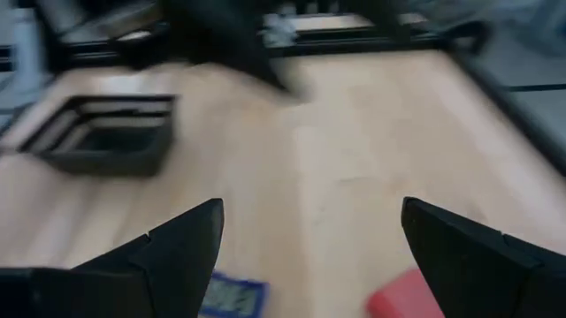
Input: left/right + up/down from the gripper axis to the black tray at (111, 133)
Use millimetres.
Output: 253 mm left / 48 mm down
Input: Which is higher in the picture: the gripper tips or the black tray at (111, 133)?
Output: the black tray at (111, 133)
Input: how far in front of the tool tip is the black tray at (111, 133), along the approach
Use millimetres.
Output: about 288 mm
